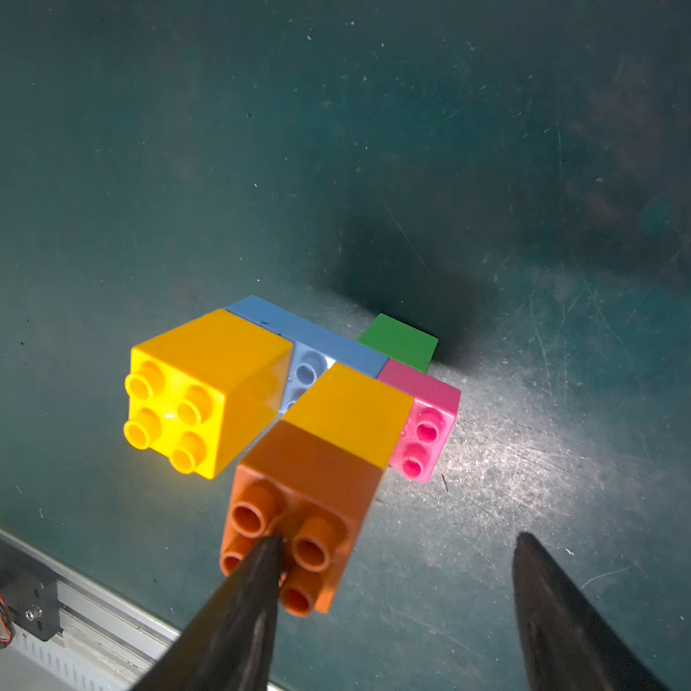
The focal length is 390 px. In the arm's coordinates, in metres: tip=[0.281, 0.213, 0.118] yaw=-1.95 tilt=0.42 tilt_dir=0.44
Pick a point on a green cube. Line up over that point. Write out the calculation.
Green cube: pixel (400, 340)
Spot straight below the gripper: (431, 461)
Error right in the picture ≈ -0.024 m
Error up in the picture ≈ 0.035 m
Picture right, in the arm's axes = (cos(yaw), sin(yaw)) = (cos(-1.95), sin(-1.95)) = (-0.370, -0.929)
Picture up, in the arm's axes = (-sin(yaw), cos(yaw)) = (0.929, -0.370)
Move = error right * picture right + error up * picture up = -0.024 * (-0.370, -0.929) + 0.035 * (0.929, -0.370) = (0.041, 0.009) m
New position = tip + move = (0.281, 0.213) + (0.041, 0.009) = (0.322, 0.222) m
Length of the move = sqrt(0.041^2 + 0.009^2) = 0.042 m
Already lined up (within 0.02 m)? 0.042 >= 0.02, so no
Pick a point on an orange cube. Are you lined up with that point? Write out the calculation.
Orange cube: pixel (304, 479)
Spot straight below the gripper: (431, 461)
Error right in the picture ≈ -0.020 m
Error up in the picture ≈ 0.019 m, ignoring height (the point only appears below the landing spot because of the viewpoint)
Picture right, in the arm's axes = (cos(yaw), sin(yaw)) = (cos(-1.95), sin(-1.95)) = (-0.370, -0.929)
Picture up, in the arm's axes = (-sin(yaw), cos(yaw)) = (0.929, -0.370)
Move = error right * picture right + error up * picture up = -0.020 * (-0.370, -0.929) + 0.019 * (0.929, -0.370) = (0.025, 0.012) m
New position = tip + move = (0.281, 0.213) + (0.025, 0.012) = (0.306, 0.225) m
Length of the move = sqrt(0.025^2 + 0.012^2) = 0.028 m
Lined up (within 0.02 m)? 0.028 >= 0.02, so no
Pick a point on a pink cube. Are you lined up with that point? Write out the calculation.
Pink cube: pixel (424, 418)
Spot straight below the gripper: (431, 461)
Error right in the picture ≈ -0.003 m
Error up in the picture ≈ 0.016 m
Picture right, in the arm's axes = (cos(yaw), sin(yaw)) = (cos(-1.95), sin(-1.95)) = (-0.370, -0.929)
Picture up, in the arm's axes = (-sin(yaw), cos(yaw)) = (0.929, -0.370)
Move = error right * picture right + error up * picture up = -0.003 * (-0.370, -0.929) + 0.016 * (0.929, -0.370) = (0.016, -0.003) m
New position = tip + move = (0.281, 0.213) + (0.016, -0.003) = (0.297, 0.210) m
Length of the move = sqrt(0.016^2 + (-0.003)^2) = 0.016 m
Lined up (within 0.02 m)? 0.016 < 0.02, so yes
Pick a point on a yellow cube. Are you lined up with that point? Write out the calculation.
Yellow cube: pixel (196, 388)
Spot straight below the gripper: (431, 461)
Error right in the picture ≈ -0.064 m
Error up in the picture ≈ 0.033 m
Picture right, in the arm's axes = (cos(yaw), sin(yaw)) = (cos(-1.95), sin(-1.95)) = (-0.370, -0.929)
Picture up, in the arm's axes = (-sin(yaw), cos(yaw)) = (0.929, -0.370)
Move = error right * picture right + error up * picture up = -0.064 * (-0.370, -0.929) + 0.033 * (0.929, -0.370) = (0.054, 0.047) m
New position = tip + move = (0.281, 0.213) + (0.054, 0.047) = (0.335, 0.260) m
Length of the move = sqrt(0.054^2 + 0.047^2) = 0.072 m
Lined up (within 0.02 m)? 0.072 >= 0.02, so no
